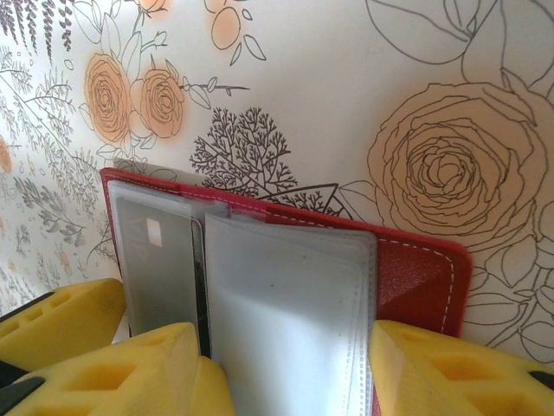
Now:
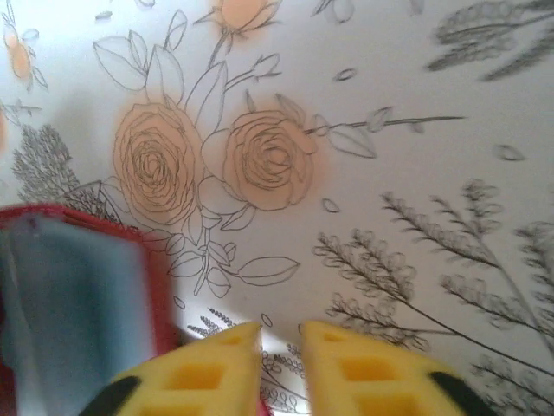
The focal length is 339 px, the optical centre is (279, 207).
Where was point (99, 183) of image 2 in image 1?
[333, 187]
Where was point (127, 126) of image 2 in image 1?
[407, 114]
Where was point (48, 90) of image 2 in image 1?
[264, 64]
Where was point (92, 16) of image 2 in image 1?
out of view
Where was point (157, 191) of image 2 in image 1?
[446, 206]
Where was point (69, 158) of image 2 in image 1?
[286, 152]
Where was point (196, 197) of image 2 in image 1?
[530, 222]
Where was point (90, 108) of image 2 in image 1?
[337, 88]
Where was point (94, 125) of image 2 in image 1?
[341, 111]
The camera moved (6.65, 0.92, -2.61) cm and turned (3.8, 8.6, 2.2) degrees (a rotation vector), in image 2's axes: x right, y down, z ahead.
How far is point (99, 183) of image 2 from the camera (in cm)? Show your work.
Same point in image 1: (333, 187)
Lens distortion: small
With the camera's turn undone = (333, 187) rotated by (-3.8, -8.6, -2.2) degrees = (281, 209)
Shift in x = 281 − 99 = 182 px
Pixels from centre = 281 − 279 = 2 px
Depth = (focal length × move right − pixels from centre × move ahead) / shift = (339 × 6.65 − 2 × (-2.61)) / 182 = (2254.35 − (-5.22)) / 182 = 2259.57 / 182 = 12.4 cm
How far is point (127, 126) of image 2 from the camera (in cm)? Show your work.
Same point in image 1: (407, 114)
Lens distortion: small
With the camera's turn undone = (407, 114) rotated by (-3.8, -8.6, -2.2) degrees = (347, 138)
Shift in x = 347 − 127 = 220 px
Pixels from centre = 347 − 279 = 68 px
Depth = (focal length × move right − pixels from centre × move ahead) / shift = (339 × 6.65 − 68 × (-2.61)) / 220 = (2254.35 − (-177.48)) / 220 = 2431.83 / 220 = 11.1 cm
